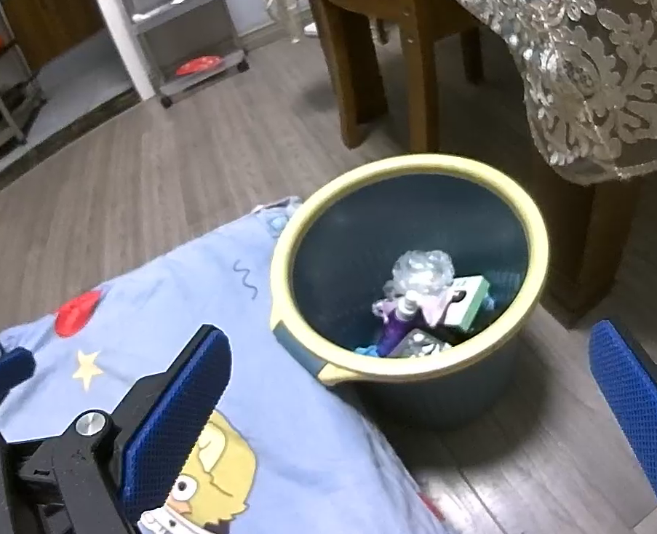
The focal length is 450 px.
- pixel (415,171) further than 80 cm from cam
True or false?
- False
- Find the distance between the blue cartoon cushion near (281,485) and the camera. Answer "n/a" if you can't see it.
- Roughly 33.1 cm
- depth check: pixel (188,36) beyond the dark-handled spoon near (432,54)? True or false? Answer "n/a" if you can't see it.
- n/a
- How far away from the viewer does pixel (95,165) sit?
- Roughly 135.2 cm
